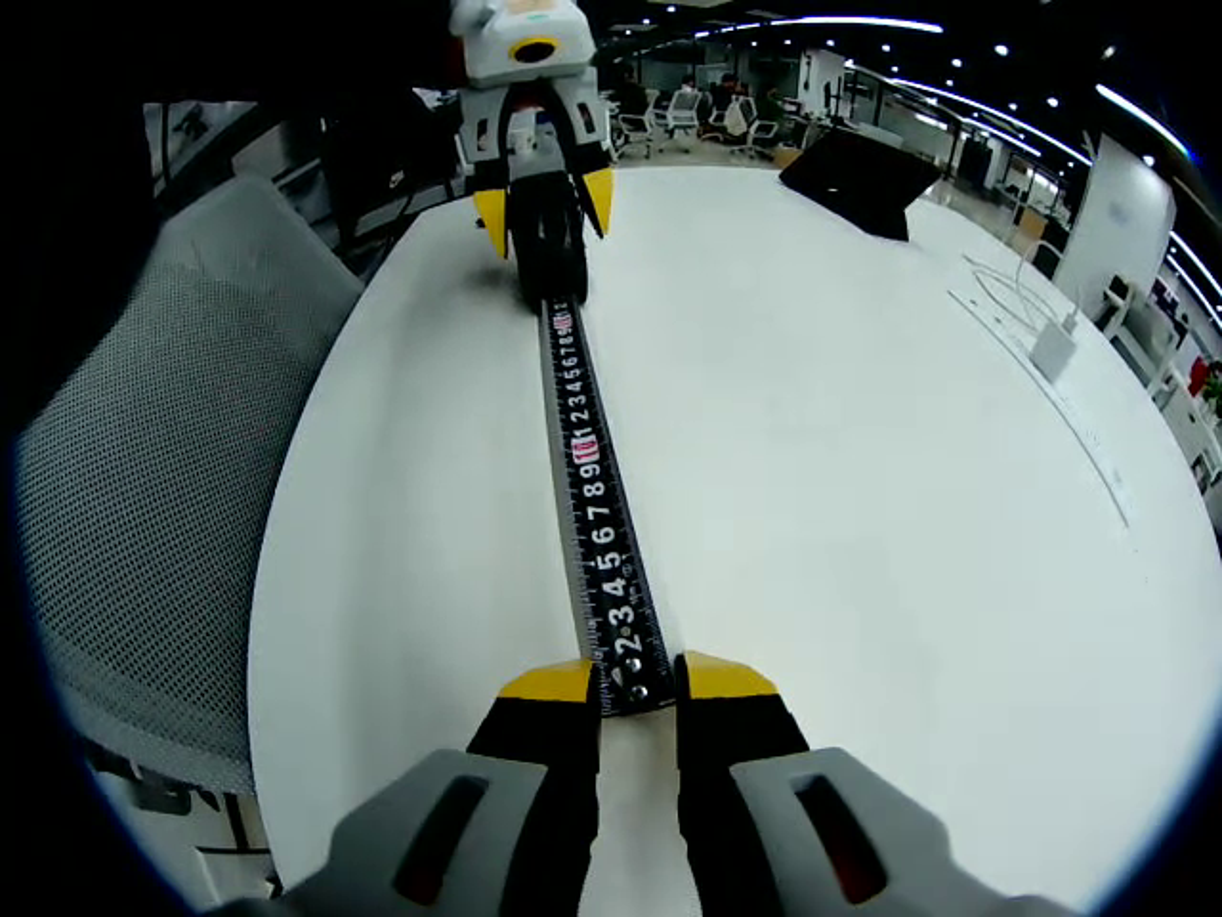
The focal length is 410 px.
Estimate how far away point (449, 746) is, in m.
0.11
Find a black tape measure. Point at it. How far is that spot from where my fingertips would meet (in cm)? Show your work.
Where the fingertips would meet: at (639, 655), depth: about 12.5 cm
Black tape measure: at (613, 602), depth: about 12.9 cm
Forward = object depth - fingertip depth = 12.9 - 12.5 = 0.4 cm
Right of the fingertips: about -0.8 cm
Down from the fingertips: about -1.8 cm
Total distance = sqrt(forward^2 + right^2 + down^2) = sqrt(0.4^2 + (-0.8)^2 + (-1.8)^2) = 2.0 cm
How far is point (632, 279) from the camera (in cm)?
27.2
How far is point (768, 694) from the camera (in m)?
0.08
